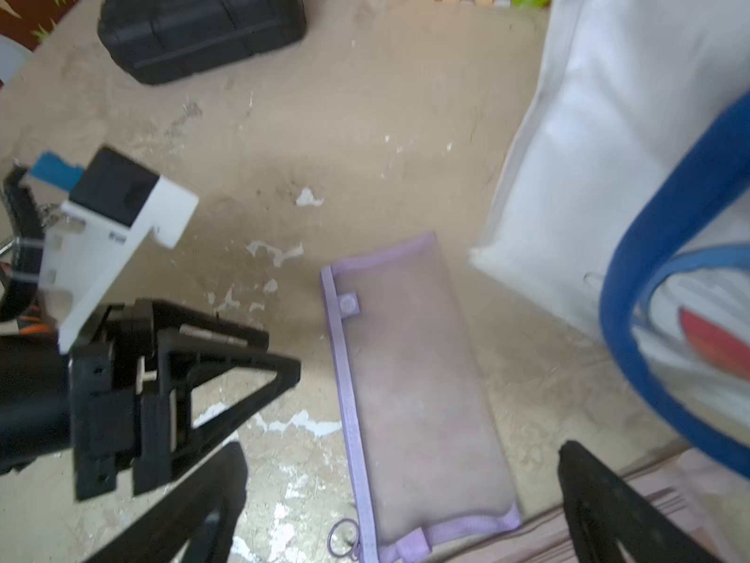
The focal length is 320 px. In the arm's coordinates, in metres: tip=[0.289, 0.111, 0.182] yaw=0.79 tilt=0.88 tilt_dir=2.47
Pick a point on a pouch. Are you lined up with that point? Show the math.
Pouch: pixel (420, 390)
Where the gripper would land if lowered vertically: (428, 439)
Gap right in the picture ≈ -0.005 m
Gap up in the picture ≈ 0.035 m
Picture right, in the arm's axes = (cos(yaw), sin(yaw)) = (cos(0.79), sin(0.79)) = (0.704, 0.710)
Picture up, in the arm's axes = (-sin(yaw), cos(yaw)) = (-0.710, 0.704)
Move = gap right * picture right + gap up * picture up = -0.005 * (0.704, 0.710) + 0.035 * (-0.710, 0.704) = (-0.028, 0.021) m
Goal = tip + move = (0.289, 0.111) + (-0.028, 0.021) = (0.261, 0.132) m
Length of the move = sqrt((-0.028)^2 + 0.021^2) = 0.035 m
Lined up (within 0.02 m)? 0.035 >= 0.02, so no
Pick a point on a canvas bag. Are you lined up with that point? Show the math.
Canvas bag: pixel (585, 170)
Where the gripper would land if lowered vertically: (428, 439)
Gap right in the picture ≈ 0.083 m
Gap up in the picture ≈ 0.111 m
Picture right, in the arm's axes = (cos(yaw), sin(yaw)) = (cos(0.79), sin(0.79)) = (0.704, 0.710)
Picture up, in the arm's axes = (-sin(yaw), cos(yaw)) = (-0.710, 0.704)
Move = gap right * picture right + gap up * picture up = 0.083 * (0.704, 0.710) + 0.111 * (-0.710, 0.704) = (-0.020, 0.137) m
Goal = tip + move = (0.289, 0.111) + (-0.020, 0.137) = (0.269, 0.248) m
Length of the move = sqrt((-0.020)^2 + 0.137^2) = 0.138 m
Lined up (within 0.02 m)? 0.138 >= 0.02, so no
